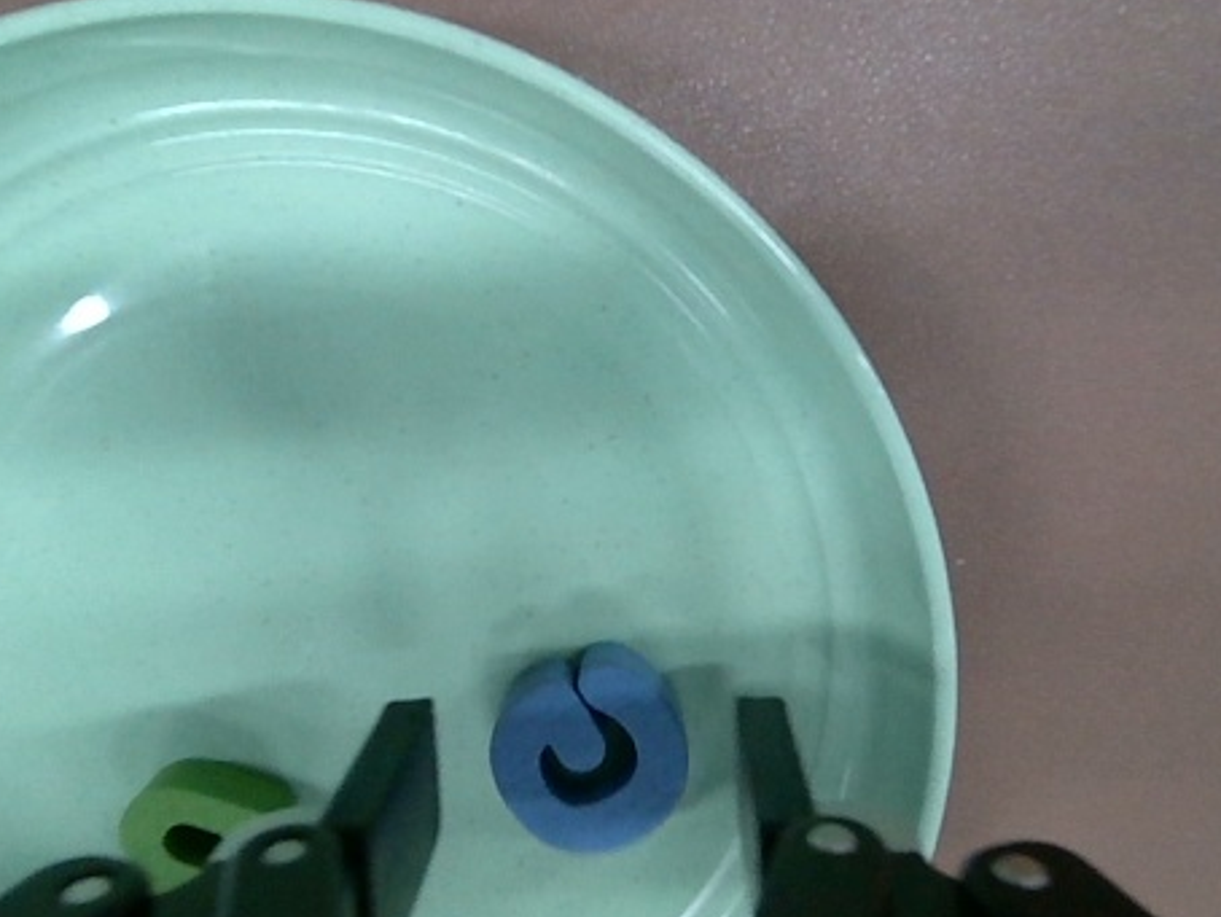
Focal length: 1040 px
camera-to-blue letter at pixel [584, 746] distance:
16.2 cm
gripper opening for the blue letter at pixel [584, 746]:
3.1 cm
